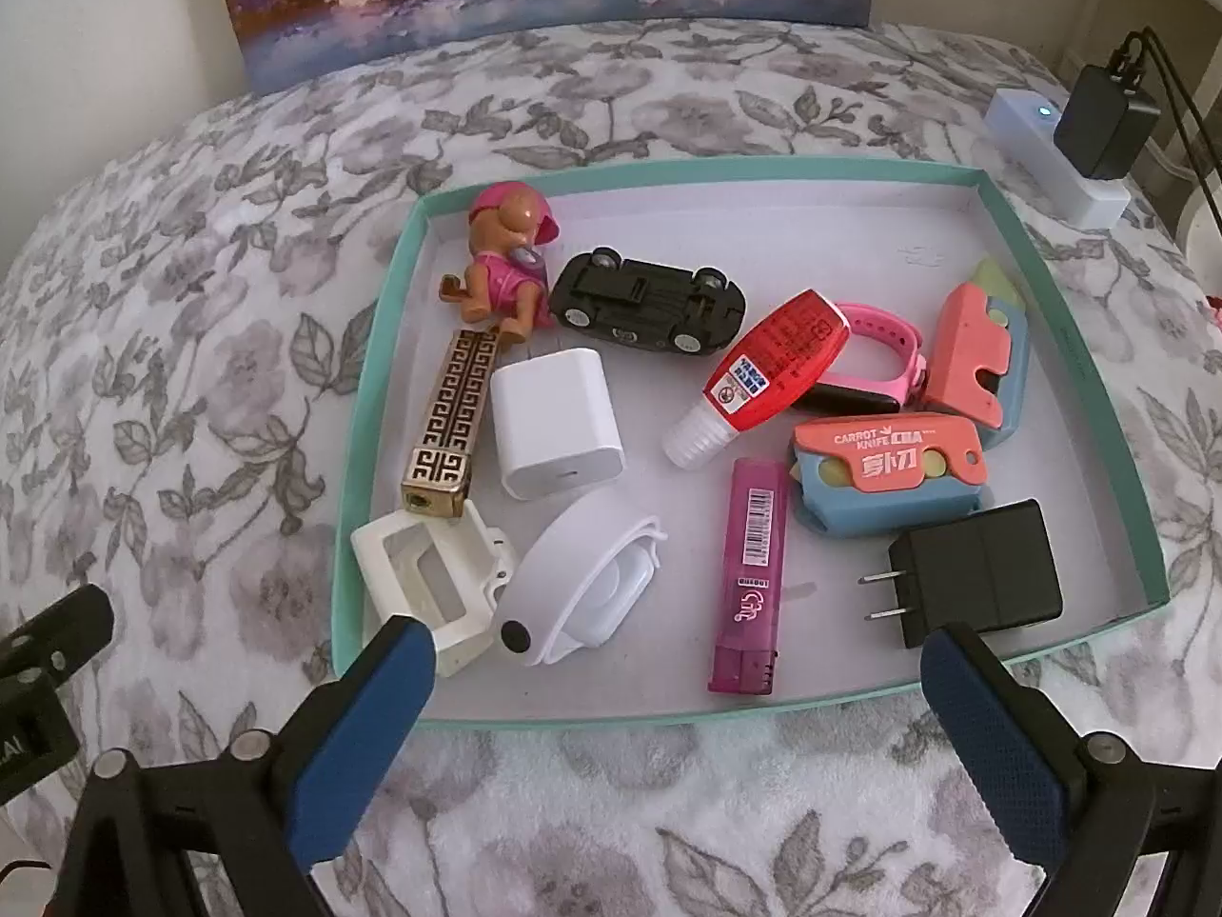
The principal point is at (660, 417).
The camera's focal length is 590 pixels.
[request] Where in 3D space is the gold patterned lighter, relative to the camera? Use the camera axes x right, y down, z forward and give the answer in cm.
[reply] (-7.5, -0.7, 18.7)
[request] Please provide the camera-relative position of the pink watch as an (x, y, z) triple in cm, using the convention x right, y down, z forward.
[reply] (8.6, -3.6, 22.8)
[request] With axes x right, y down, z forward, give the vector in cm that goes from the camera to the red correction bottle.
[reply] (2.9, -2.4, 18.7)
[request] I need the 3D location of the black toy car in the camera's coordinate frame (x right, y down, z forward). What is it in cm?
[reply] (-0.9, -5.4, 21.5)
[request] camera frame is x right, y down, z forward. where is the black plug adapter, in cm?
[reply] (9.7, 3.9, 16.2)
